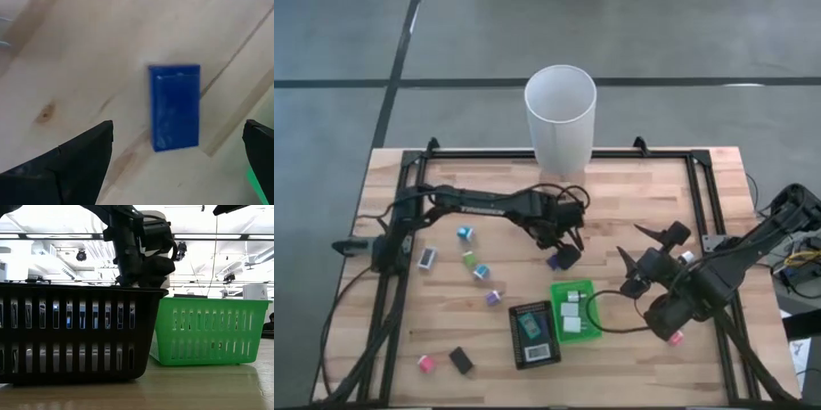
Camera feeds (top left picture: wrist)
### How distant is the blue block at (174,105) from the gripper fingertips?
approx 3.3 cm

